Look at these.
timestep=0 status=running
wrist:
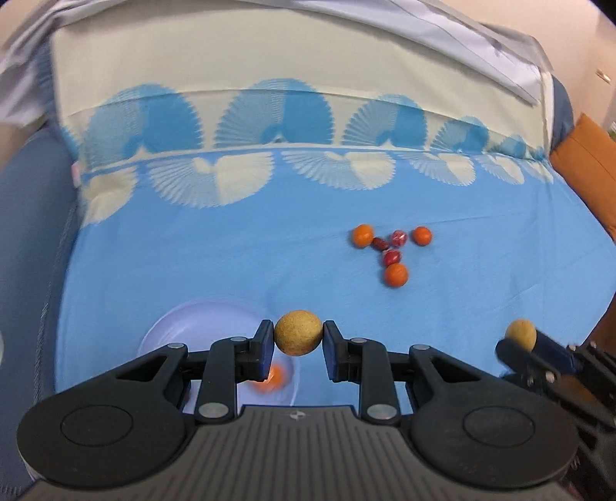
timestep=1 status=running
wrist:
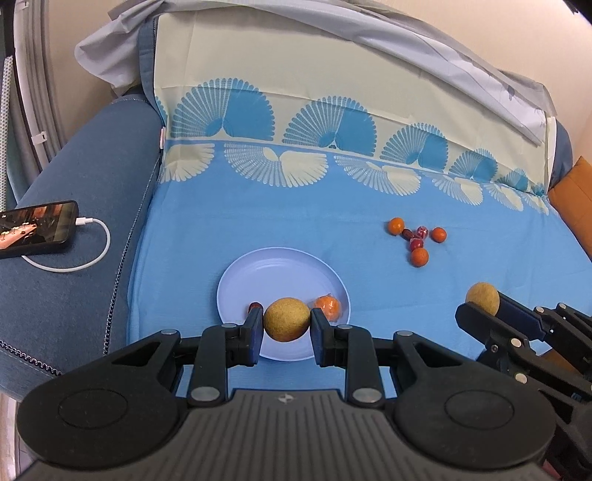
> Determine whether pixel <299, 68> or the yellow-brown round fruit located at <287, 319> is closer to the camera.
yellow-brown round fruit located at <287, 319>
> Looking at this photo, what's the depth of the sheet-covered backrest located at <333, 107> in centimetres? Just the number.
67.0
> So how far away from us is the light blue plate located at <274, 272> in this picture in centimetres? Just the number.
45.4
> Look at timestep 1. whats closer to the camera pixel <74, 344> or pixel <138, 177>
pixel <74, 344>
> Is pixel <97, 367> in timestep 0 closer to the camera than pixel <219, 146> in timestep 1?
yes
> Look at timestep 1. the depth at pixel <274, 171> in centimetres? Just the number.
66.6
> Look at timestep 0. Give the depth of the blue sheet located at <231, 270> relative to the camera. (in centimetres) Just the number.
43.5
